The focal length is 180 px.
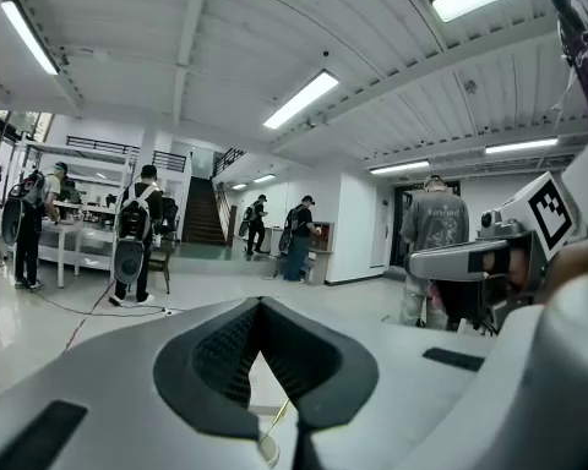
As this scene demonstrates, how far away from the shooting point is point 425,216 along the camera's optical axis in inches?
49.48

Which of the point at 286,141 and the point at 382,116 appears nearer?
the point at 382,116

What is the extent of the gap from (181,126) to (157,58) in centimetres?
153.5

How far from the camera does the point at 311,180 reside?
439.9 cm

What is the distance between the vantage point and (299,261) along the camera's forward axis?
3768mm

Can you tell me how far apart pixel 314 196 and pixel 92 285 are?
4.432 meters

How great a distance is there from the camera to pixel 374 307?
9.622 ft

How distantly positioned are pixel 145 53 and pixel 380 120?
3342 millimetres

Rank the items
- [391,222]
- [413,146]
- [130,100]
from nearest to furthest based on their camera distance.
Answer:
[130,100] < [413,146] < [391,222]

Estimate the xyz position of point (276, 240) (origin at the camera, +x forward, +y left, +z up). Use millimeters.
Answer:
(4745, 450, -147)

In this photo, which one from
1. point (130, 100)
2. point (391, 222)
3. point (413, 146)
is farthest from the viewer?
point (391, 222)

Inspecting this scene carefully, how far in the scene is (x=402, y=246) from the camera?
5578 millimetres

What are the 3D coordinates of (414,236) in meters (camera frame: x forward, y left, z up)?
(1.360, -0.932, -0.034)

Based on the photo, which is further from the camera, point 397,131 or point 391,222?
point 391,222

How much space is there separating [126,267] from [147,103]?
2704 mm

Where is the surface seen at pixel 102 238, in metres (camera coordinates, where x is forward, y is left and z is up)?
(1.772, 2.668, -0.147)

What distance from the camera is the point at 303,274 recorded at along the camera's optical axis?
401.5 centimetres

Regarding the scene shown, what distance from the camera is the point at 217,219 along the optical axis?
16.910 ft

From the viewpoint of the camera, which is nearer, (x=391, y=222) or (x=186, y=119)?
(x=186, y=119)

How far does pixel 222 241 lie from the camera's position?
17.005 ft

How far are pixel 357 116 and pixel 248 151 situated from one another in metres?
2.145

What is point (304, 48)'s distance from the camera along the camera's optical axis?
1295mm

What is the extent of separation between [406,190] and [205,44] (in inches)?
230.56
